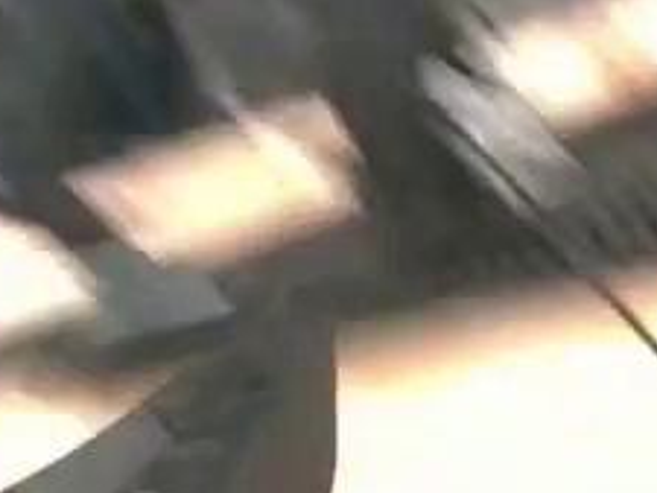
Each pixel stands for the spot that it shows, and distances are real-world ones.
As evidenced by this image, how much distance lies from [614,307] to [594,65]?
24.8cm

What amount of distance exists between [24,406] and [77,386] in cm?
3.3

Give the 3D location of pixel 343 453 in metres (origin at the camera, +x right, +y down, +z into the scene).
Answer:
(0.009, 0.097, 0.459)

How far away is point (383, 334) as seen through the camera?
517 mm

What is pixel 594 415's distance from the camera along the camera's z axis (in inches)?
16.34

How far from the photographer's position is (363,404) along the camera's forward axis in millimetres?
481

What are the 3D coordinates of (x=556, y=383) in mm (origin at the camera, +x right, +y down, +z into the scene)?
(107, 64, 439)

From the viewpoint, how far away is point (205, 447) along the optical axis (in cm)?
6.8

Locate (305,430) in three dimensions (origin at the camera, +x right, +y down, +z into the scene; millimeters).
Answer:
(-2, 16, 84)

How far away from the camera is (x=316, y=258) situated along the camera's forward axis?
1.910ft

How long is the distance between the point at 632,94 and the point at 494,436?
28.2 cm

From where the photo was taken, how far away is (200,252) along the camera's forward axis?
2.078 ft

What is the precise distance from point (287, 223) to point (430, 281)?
12.9 centimetres

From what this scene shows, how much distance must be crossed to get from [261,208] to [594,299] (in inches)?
10.30

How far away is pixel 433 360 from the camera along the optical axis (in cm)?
48.6

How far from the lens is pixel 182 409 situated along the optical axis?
75 millimetres

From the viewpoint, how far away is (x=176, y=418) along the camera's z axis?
0.073 metres
